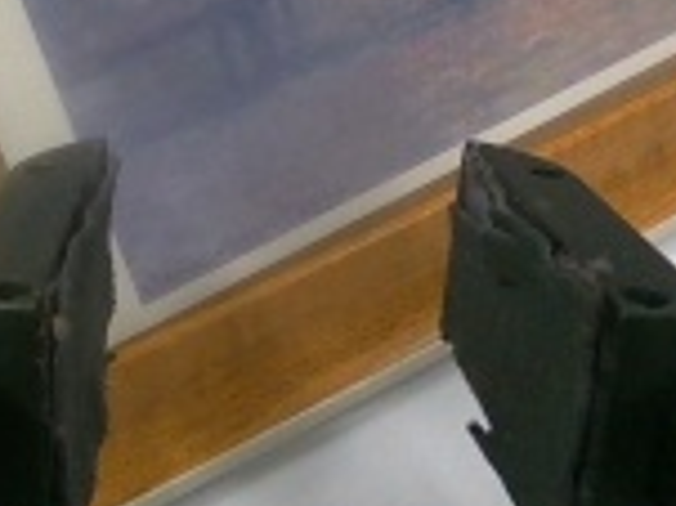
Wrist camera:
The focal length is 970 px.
[INFO] estimated depth of the spot at (42, 47): 4.5 inches.
[INFO] more distant of the spot at (266, 329) / the spot at (51, 454): The spot at (266, 329).
[INFO] camera range to the spot at (633, 400): 3.2 inches.
